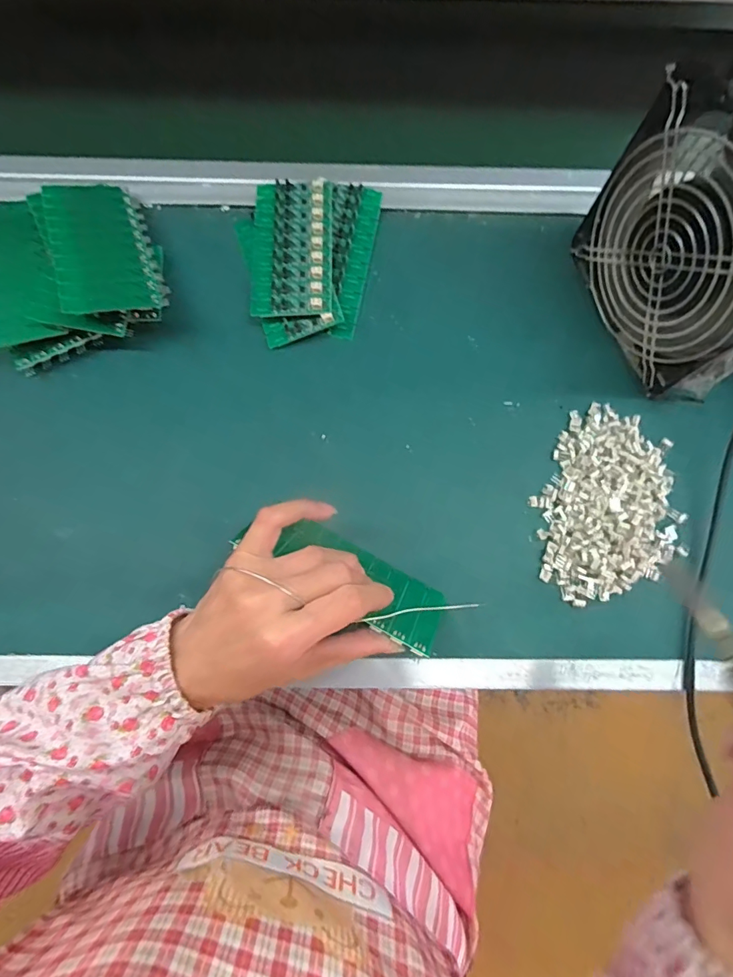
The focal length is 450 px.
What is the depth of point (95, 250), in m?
0.33
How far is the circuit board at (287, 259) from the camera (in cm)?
35.8
